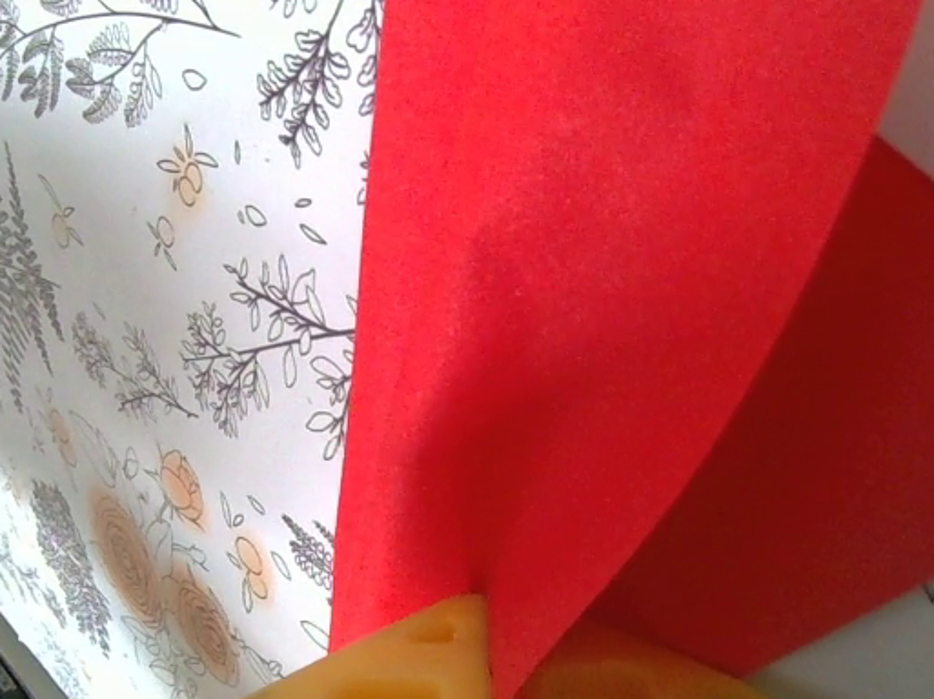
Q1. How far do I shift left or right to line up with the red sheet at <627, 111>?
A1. 10 millimetres right

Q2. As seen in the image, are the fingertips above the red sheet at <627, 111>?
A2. no

